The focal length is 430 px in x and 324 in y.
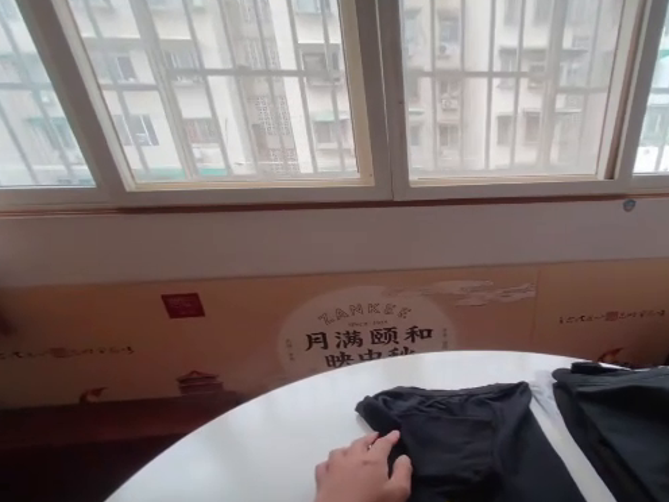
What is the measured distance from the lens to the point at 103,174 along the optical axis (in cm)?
133.1

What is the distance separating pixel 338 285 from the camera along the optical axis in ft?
4.53

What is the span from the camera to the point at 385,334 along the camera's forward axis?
141.8 centimetres

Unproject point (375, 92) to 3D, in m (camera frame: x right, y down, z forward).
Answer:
(0.124, -0.534, 1.272)

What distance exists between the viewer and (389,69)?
124.6 cm

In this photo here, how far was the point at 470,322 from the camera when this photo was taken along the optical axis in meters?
1.39

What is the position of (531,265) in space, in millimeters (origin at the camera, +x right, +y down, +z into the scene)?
(662, 53, 1383)

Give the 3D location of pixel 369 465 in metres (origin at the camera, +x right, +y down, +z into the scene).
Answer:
(0.029, 0.269, 0.369)

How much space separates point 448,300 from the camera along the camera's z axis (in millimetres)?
1372

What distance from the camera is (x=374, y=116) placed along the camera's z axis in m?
1.28

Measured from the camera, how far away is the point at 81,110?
1.28 m

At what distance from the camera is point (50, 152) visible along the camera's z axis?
1.85 meters

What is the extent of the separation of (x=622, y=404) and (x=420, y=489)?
0.841 ft
